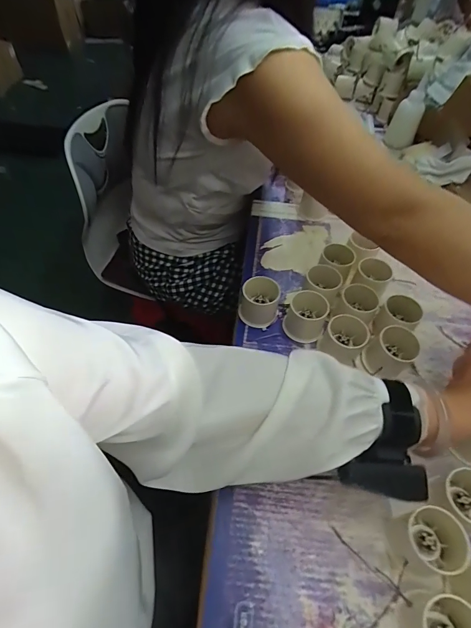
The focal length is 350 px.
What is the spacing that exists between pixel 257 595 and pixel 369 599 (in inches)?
3.99

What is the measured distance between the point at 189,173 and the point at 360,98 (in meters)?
0.65

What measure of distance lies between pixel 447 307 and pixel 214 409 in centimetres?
43.3

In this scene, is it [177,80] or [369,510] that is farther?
[177,80]

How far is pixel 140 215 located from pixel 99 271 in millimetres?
223

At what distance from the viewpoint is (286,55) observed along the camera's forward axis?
0.39 meters

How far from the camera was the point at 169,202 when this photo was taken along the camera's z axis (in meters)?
0.63

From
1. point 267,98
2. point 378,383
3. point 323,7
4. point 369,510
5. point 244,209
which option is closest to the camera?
point 378,383

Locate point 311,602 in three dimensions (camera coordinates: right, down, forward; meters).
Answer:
(0.067, 0.257, 0.309)

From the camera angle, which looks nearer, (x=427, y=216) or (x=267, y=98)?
(x=427, y=216)

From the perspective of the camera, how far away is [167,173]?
1.867ft

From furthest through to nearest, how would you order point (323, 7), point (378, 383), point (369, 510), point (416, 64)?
1. point (323, 7)
2. point (416, 64)
3. point (369, 510)
4. point (378, 383)

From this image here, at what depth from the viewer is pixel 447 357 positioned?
476 mm

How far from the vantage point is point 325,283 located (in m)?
0.50

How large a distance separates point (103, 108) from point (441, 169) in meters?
0.72

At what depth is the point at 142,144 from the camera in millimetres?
569

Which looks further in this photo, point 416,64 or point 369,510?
point 416,64

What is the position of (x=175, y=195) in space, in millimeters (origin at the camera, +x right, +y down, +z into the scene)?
(-106, -208, 611)

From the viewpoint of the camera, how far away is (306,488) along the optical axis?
14.43 inches

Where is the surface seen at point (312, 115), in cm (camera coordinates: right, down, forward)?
(8.9, -22.9, 40.1)

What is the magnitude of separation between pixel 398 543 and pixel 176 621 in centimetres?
27.0

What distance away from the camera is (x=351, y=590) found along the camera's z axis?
0.32 metres

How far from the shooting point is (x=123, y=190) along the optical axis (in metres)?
0.93
